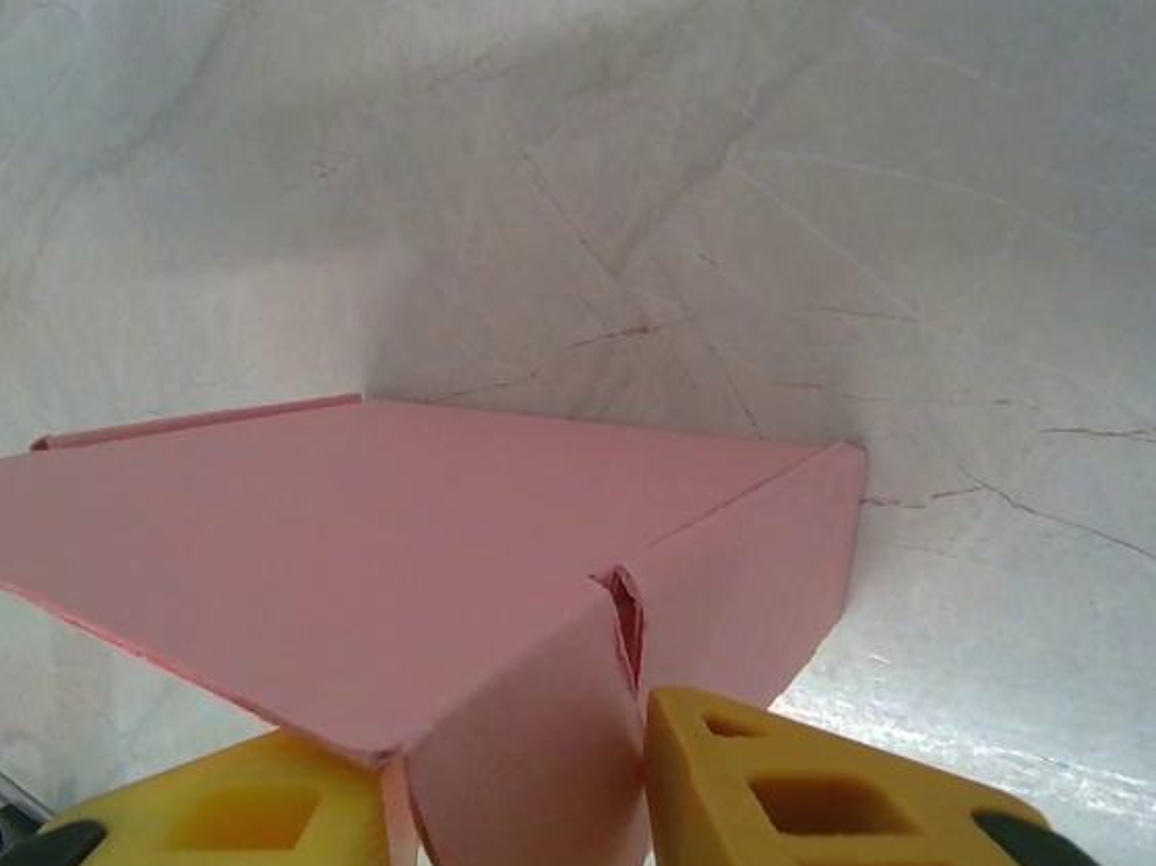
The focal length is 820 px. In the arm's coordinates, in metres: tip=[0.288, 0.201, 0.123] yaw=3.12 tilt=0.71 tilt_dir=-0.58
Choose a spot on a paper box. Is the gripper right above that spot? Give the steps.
Paper box: at (451, 592)
Where the gripper would land: (821, 539)
Offset right in the image ≈ -0.009 m
Offset up in the image ≈ 0.016 m (measured parallel to the ground, though from here the point appears below the landing spot)
Image right, in the arm's axes = (cos(yaw), sin(yaw)) = (cos(3.12), sin(3.12)) = (-1.000, 0.022)
Image up, in the arm's axes = (-sin(yaw), cos(yaw)) = (-0.022, -1.000)
Move = offset right * image right + offset up * image up = -0.009 * (-1.000, 0.022) + 0.016 * (-0.022, -1.000) = (0.009, -0.016) m
New position = tip + move = (0.288, 0.201) + (0.009, -0.016) = (0.297, 0.185) m
Distance to move = sqrt(0.009^2 + (-0.016)^2) = 0.018 m
Lined up (within 0.02 m)? 0.018 < 0.02, so yes
